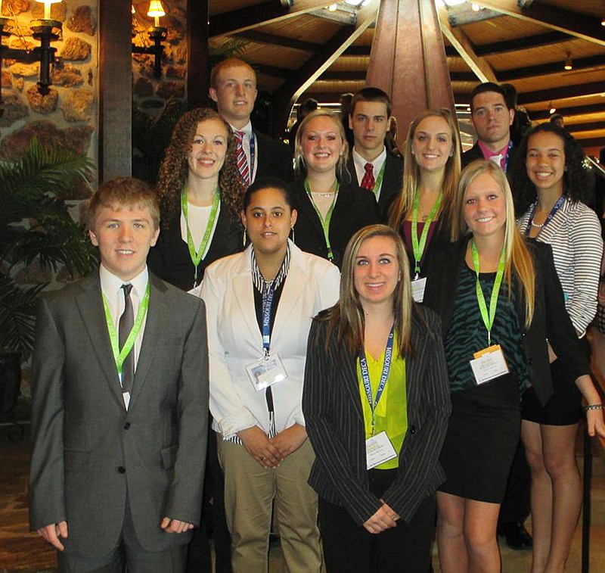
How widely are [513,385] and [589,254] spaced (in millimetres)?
631

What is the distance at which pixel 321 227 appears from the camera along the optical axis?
331 centimetres

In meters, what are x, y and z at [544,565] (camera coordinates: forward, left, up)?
(3.08, -0.89, -1.03)

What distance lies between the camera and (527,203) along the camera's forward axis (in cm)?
334

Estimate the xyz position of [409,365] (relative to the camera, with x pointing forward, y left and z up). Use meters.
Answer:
(2.60, -0.33, -0.25)

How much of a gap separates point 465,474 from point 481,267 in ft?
2.27

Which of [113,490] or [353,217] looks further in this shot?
[353,217]

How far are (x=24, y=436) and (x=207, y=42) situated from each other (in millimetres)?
3237

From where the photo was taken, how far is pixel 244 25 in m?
8.39

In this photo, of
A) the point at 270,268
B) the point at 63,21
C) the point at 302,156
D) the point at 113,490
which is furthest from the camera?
the point at 63,21

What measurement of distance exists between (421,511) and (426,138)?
1.50 m

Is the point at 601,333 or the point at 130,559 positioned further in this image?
the point at 601,333

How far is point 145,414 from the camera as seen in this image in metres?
2.36

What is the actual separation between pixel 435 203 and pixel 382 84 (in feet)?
8.10

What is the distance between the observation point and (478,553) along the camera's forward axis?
270cm

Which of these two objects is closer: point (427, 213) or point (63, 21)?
point (427, 213)

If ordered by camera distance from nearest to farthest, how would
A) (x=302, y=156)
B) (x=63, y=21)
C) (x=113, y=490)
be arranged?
(x=113, y=490), (x=302, y=156), (x=63, y=21)

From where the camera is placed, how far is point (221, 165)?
323 centimetres

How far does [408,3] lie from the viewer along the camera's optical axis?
18.9 ft

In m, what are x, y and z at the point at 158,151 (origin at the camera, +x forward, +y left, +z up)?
(6.02, 1.03, 0.97)

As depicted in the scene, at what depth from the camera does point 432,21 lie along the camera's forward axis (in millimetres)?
5781

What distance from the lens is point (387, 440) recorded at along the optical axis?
8.43ft

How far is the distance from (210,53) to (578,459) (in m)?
4.47
